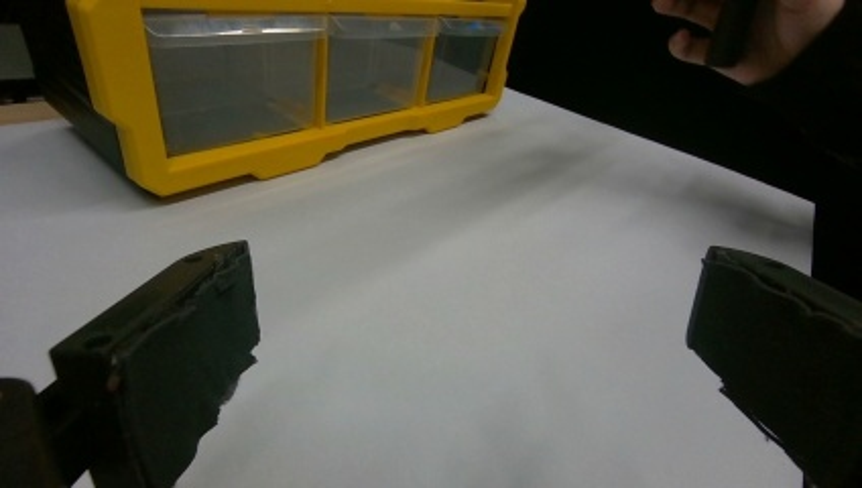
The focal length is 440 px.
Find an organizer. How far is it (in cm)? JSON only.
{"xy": [214, 90], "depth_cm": 27.1}
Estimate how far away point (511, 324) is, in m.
0.24
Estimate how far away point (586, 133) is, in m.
0.54
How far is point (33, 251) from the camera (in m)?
0.22
